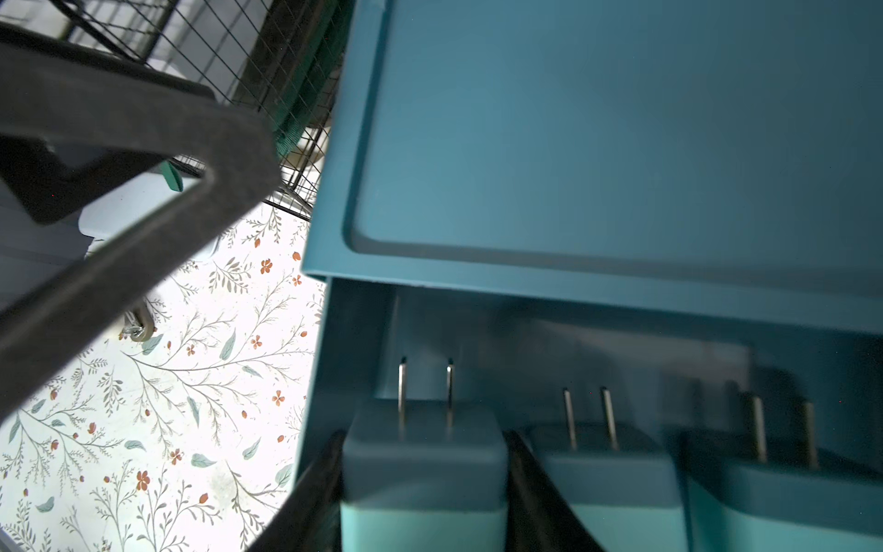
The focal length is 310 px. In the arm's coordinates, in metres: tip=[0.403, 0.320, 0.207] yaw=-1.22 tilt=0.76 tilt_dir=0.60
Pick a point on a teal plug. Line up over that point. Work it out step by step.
Teal plug: at (423, 468)
Where the gripper would land: (432, 448)
Error right in the picture ≈ 0.004 m
Error up in the picture ≈ 0.002 m
Picture right, in the arm's axes = (cos(yaw), sin(yaw)) = (cos(-1.22), sin(-1.22)) = (0.344, -0.939)
Picture up, in the arm's axes = (-sin(yaw), cos(yaw)) = (0.939, 0.344)
Move = error right · picture right + error up · picture up = 0.004 · (0.344, -0.939) + 0.002 · (0.939, 0.344) = (0.003, -0.003) m
Target = tip + move = (0.403, 0.320) + (0.003, -0.003) = (0.406, 0.317) m
Distance to move = √(0.003² + (-0.003)²) = 0.004 m
Already lined up (within 0.02 m)? 0.004 < 0.02, so yes
